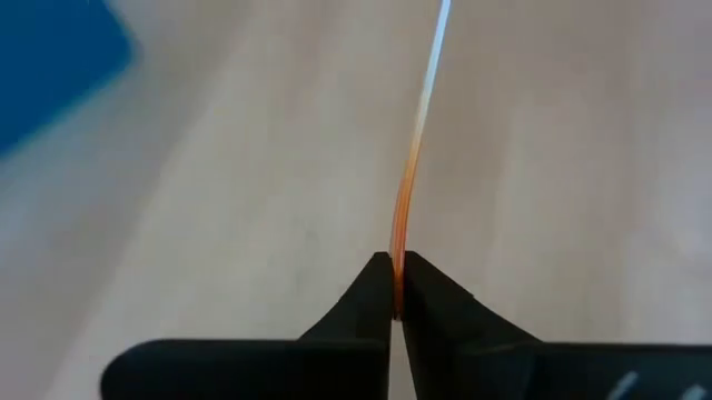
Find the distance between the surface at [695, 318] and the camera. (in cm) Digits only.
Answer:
12.4
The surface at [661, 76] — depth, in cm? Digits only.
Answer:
16.1
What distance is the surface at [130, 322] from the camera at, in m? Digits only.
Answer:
0.137
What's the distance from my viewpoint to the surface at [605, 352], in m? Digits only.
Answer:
0.035
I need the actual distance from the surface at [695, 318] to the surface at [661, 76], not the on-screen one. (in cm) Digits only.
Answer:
10.6
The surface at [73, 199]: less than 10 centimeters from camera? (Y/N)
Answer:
N
